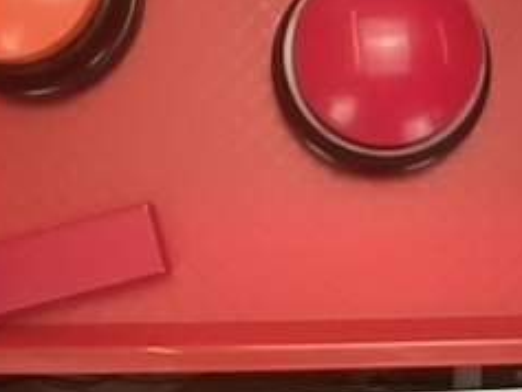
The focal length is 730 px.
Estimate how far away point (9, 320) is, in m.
0.291
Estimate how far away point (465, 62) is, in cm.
26.8
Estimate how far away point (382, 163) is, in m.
0.280
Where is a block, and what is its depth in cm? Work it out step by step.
Position in the image: (47, 265)
Edges: (41, 231), (58, 299)
Size in the image = sqrt((58 - 41)**2 + (299 - 231)**2) = 70 px
Physical size ~ 2.7 cm
Depth = focal length * physical size / size in the image = 730 * 2.7 / 70 = 28.2 cm
